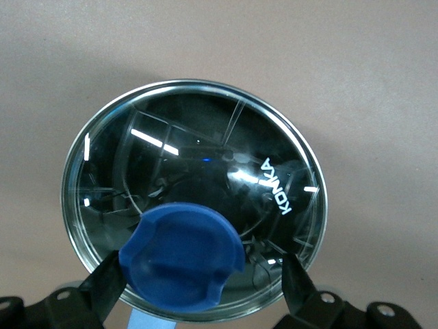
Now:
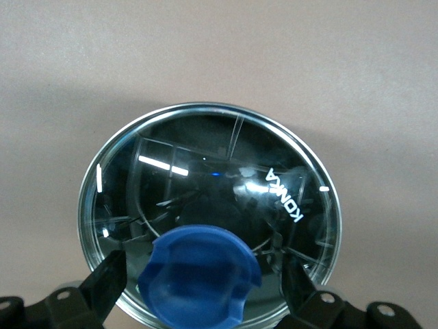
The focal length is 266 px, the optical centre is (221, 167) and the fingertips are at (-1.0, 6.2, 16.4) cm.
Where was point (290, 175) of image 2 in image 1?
[285, 167]
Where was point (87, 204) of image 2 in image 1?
[73, 171]
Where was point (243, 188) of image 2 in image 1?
[237, 174]
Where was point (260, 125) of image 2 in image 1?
[262, 114]
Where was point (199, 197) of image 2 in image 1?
[191, 177]
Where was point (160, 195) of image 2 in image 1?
[148, 172]
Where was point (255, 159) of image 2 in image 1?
[252, 147]
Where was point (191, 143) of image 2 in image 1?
[187, 123]
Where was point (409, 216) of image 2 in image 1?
[386, 225]
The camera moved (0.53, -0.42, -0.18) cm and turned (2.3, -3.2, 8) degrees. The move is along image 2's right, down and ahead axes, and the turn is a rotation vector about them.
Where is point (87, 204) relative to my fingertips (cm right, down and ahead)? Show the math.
Match in image 1: (73, 171)
Lens distortion: small
Corrected for the turn = (73, 171) rotated by (-2.3, 3.2, -8) degrees = (94, 200)
Shift in x = 94 - 87 = 7 px, too small to triangulate
Depth ≈ 17.6 cm
Right of the camera = (x - centre x) · depth / focal length = (87 - 221) · 17.6 / 266 = -8.9 cm
Down from the camera = (y - centre y) · depth / focal length = (204 - 167) · 17.6 / 266 = 2.4 cm
Offset = (right, down, depth) - fingertips = (-8.9, 2.4, 17.6) - (-1.0, 6.2, 16.4) = (-7.9, -3.8, 1.2) cm
Would the fingertips close on that exact spot? no
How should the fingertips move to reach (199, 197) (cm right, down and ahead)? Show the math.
Match in image 1: (191, 177)
Lens distortion: small
Corrected for the turn = (191, 177) rotated by (-2.3, 3.2, -8) degrees = (208, 191)
Shift in x = 208 - 199 = 9 px, too small to triangulate
Depth ≈ 21.1 cm
Right of the camera = (x - centre x) · depth / focal length = (199 - 221) · 21.1 / 266 = -1.7 cm
Down from the camera = (y - centre y) · depth / focal length = (197 - 167) · 21.1 / 266 = 2.4 cm
Offset = (right, down, depth) - fingertips = (-1.7, 2.4, 21.1) - (-1.0, 6.2, 16.4) = (-0.7, -3.8, 4.7) cm
Would the fingertips close on that exact spot? no
